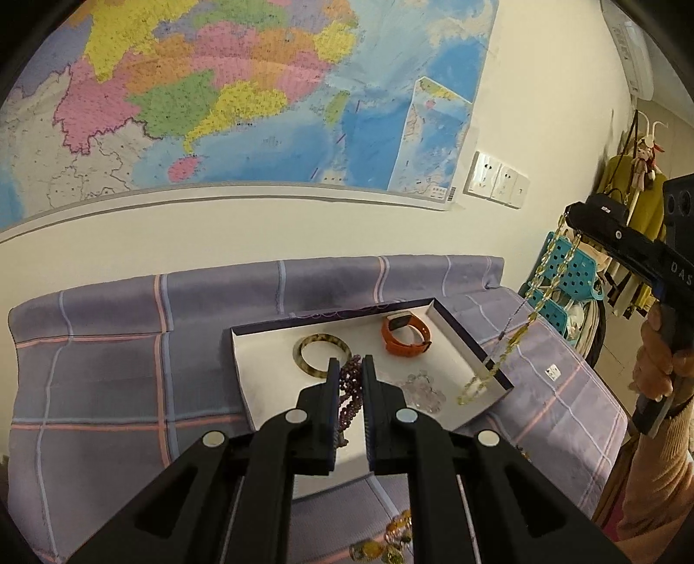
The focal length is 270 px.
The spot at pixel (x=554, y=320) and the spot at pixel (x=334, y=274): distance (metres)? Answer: ~0.863 m.
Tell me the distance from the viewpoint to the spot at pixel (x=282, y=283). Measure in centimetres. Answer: ~36.1 cm.
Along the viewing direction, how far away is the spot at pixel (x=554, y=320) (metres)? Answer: ~0.754 m.
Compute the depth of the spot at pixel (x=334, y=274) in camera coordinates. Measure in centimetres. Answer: ~39.8 cm.
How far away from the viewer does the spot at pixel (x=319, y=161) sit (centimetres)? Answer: ~30.0 cm.
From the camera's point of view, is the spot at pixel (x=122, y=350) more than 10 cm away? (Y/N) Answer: Y.
